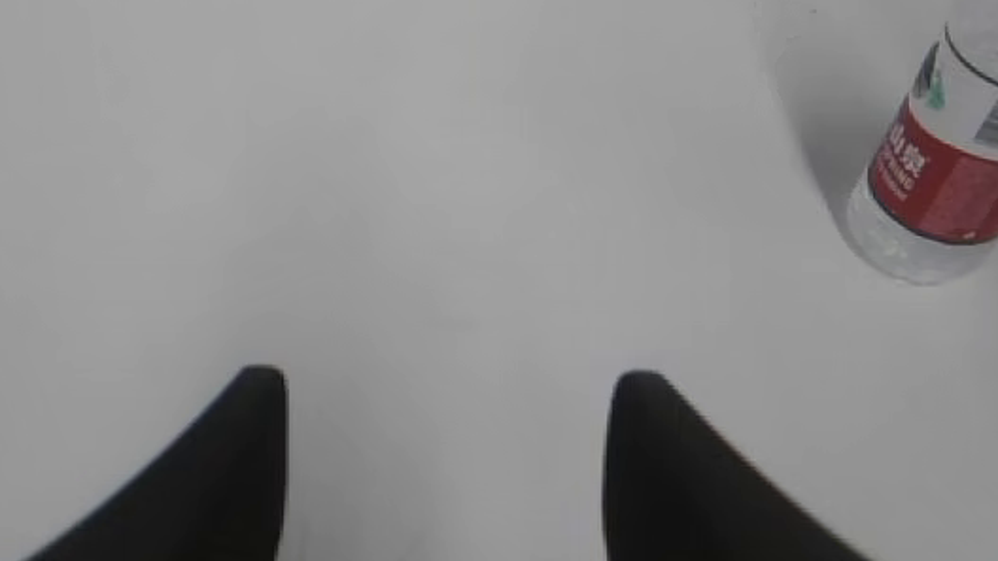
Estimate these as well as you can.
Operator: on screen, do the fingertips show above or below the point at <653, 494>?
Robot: In the image, the fingertips are above the point at <653, 494>.
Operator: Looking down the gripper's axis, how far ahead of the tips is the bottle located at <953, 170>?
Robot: That'd be 0.247 metres.
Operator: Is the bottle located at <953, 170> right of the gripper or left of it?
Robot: The bottle located at <953, 170>? right.
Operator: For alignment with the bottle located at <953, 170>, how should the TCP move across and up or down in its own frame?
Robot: Move the gripper 0.200 metres to the right and 0.062 metres down.
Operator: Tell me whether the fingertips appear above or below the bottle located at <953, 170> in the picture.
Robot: The fingertips appear below the bottle located at <953, 170> in the picture.
